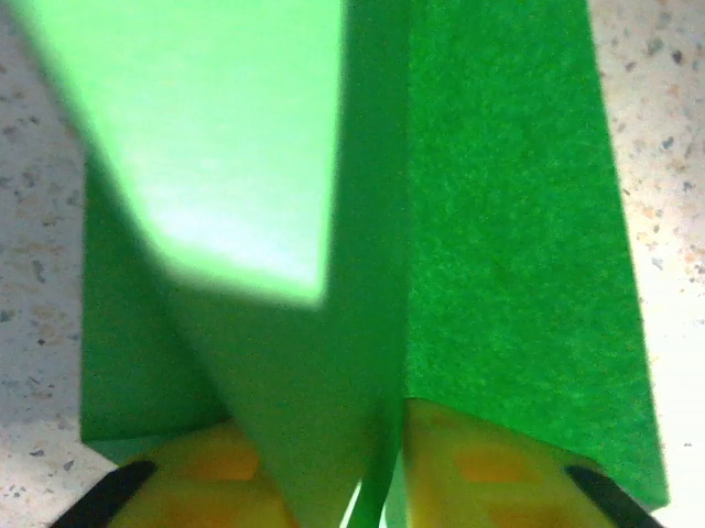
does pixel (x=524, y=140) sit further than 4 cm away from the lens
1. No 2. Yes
2
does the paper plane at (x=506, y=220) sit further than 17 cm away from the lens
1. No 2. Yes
1
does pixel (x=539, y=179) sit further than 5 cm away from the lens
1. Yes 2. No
1
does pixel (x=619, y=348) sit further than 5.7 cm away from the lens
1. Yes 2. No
1
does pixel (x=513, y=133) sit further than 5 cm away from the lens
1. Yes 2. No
1
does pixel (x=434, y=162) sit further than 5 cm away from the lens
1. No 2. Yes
2
